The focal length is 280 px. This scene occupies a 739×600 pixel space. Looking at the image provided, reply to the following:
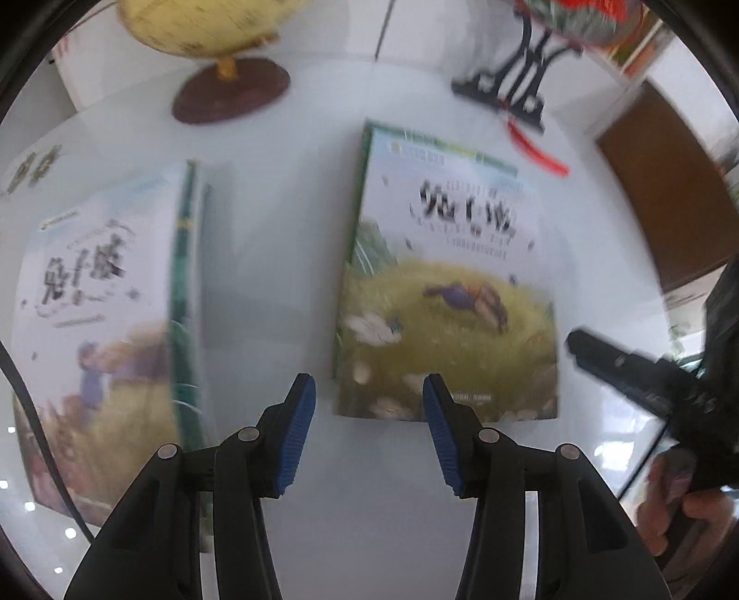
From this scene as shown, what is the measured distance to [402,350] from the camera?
0.505 feet

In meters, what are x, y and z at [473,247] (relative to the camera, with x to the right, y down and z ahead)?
(0.075, -0.042, 0.188)

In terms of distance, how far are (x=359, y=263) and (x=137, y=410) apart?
14.4 cm

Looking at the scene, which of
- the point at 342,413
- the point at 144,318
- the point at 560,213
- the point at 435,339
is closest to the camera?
the point at 144,318

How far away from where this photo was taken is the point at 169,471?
54 mm

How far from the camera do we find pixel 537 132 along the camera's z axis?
1.009 ft

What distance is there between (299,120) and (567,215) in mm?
305

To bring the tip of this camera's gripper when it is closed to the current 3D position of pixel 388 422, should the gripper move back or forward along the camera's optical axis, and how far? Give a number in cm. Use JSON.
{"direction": "forward", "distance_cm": 2.8}

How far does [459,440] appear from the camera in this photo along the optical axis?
0.247 feet

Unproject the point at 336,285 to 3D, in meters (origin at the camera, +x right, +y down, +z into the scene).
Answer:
(-0.019, -0.014, 0.177)

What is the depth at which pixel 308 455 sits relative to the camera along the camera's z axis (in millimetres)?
144

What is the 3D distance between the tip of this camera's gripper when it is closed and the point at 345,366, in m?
0.02

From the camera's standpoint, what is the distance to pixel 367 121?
0.700 feet

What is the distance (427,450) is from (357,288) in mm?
108

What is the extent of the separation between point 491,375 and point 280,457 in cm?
13.8

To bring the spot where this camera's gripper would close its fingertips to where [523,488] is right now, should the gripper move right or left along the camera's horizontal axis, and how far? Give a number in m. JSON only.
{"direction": "right", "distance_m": 0.039}

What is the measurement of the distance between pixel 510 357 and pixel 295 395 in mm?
140

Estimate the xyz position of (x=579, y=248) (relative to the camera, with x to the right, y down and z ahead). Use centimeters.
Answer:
(23.4, -6.4, 24.3)

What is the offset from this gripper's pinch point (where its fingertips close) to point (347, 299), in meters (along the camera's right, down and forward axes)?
(-0.011, -0.039, 0.028)

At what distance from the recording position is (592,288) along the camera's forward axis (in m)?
0.23

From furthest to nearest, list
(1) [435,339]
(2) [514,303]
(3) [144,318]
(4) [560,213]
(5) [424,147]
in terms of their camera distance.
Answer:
(4) [560,213] → (5) [424,147] → (2) [514,303] → (1) [435,339] → (3) [144,318]

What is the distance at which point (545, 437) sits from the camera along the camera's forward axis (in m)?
0.17

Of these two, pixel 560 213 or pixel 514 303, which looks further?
pixel 560 213

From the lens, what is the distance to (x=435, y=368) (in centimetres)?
15.5

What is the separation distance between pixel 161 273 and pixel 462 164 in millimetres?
237

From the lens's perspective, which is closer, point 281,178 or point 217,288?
point 217,288
